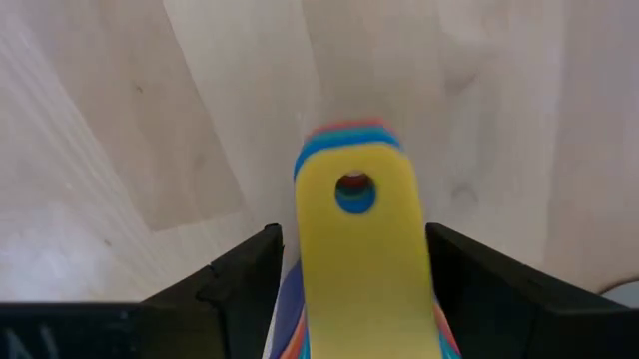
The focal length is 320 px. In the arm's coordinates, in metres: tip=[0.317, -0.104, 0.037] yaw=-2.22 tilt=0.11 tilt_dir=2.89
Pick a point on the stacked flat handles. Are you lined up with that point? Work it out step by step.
Stacked flat handles: at (364, 260)
Where the gripper would land: (352, 236)
Error right in the picture ~ -0.001 m
Error up in the picture ~ 0.013 m (measured in the arm's xy plane; from this camera angle, the point appears below the landing spot)
Picture right, in the arm's axes = (cos(yaw), sin(yaw)) = (cos(-2.22), sin(-2.22)) = (-0.605, -0.797)
Picture up, in the arm's axes = (-sin(yaw), cos(yaw)) = (0.797, -0.605)
Move = error right * picture right + error up * picture up = -0.001 * (-0.605, -0.797) + 0.013 * (0.797, -0.605) = (0.011, -0.007) m
New position = tip + move = (0.317, -0.104) + (0.011, -0.007) = (0.328, -0.111) m
Distance to move = sqrt(0.011**2 + (-0.007)**2) = 0.013 m
Lined up (within 0.02 m)? 0.013 < 0.02, so yes
